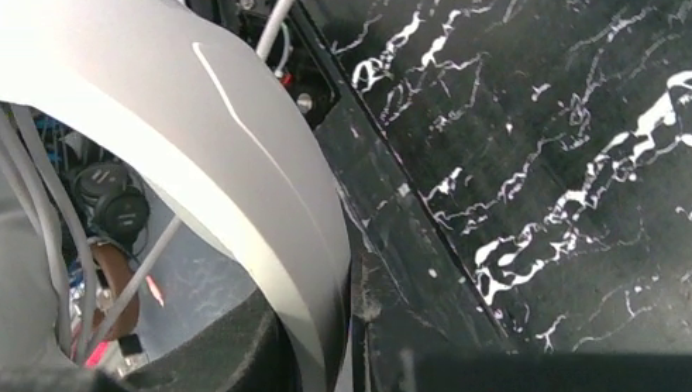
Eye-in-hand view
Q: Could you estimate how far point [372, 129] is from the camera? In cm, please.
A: Around 55.5 cm.
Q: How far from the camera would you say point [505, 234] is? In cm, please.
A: Point [505, 234] sits about 46.2 cm away.
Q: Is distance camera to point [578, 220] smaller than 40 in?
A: yes
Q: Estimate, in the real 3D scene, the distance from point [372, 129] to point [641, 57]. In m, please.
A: Around 0.236 m.
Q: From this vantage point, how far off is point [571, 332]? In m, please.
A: About 0.427 m from the camera.
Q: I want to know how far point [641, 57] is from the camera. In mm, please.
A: It's 393 mm away.
